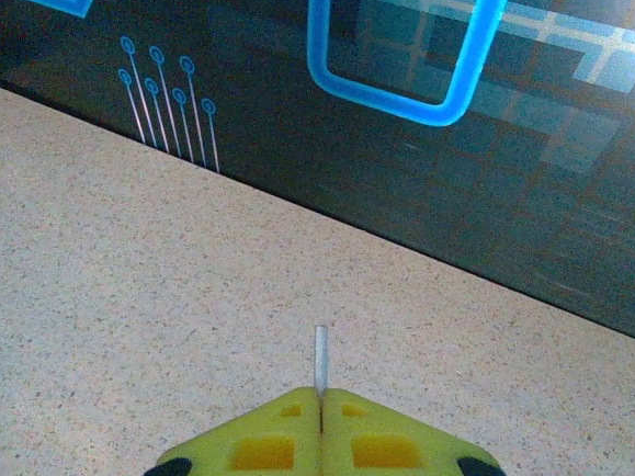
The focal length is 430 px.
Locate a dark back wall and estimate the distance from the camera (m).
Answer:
(512, 204), 0.355 m

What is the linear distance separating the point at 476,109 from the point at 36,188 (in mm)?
460

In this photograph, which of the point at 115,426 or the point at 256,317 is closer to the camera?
the point at 115,426

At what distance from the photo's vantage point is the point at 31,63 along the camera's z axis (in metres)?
0.53

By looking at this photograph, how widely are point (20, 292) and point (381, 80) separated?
1.219ft

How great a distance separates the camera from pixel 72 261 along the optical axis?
415mm

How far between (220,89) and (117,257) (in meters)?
0.19

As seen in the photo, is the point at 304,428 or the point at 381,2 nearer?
the point at 304,428

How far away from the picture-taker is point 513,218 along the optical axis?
364mm

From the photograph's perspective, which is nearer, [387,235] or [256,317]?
[256,317]

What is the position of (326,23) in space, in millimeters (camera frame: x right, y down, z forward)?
(7, -160, 324)

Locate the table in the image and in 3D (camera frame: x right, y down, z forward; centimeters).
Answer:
(128, 292), at (-17.6, 5.1, 39.7)

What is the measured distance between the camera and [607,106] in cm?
27.4

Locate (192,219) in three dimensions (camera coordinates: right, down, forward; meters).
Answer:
(-0.132, -0.019, 0.455)

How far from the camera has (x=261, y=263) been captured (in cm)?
42.4

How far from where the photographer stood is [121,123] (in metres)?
0.53

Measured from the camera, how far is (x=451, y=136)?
1.112 ft

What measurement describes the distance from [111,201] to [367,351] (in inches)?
12.51

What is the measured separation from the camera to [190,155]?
1.673 feet
